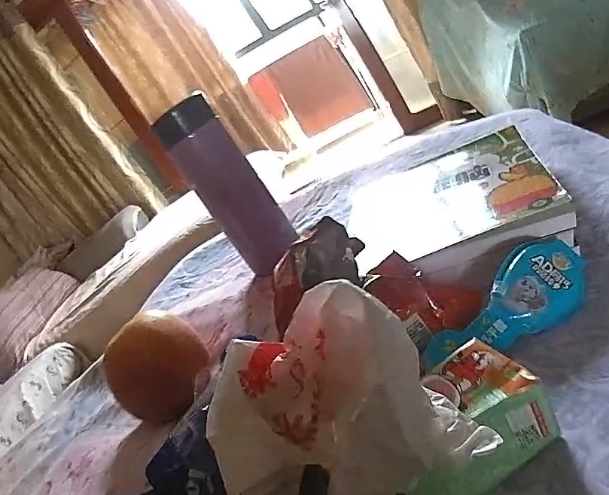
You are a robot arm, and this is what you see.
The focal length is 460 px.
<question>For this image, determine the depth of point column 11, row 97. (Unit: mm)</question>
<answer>Approximately 1894 mm.</answer>
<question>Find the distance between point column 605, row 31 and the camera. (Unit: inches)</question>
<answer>Roughly 48 in from the viewpoint.</answer>
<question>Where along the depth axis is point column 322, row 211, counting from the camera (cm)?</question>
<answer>Around 53 cm.</answer>
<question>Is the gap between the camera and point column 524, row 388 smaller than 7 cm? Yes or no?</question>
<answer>no</answer>
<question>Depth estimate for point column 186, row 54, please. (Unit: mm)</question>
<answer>I'd estimate 2898 mm.</answer>
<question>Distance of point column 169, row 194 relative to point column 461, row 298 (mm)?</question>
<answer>~2261 mm</answer>
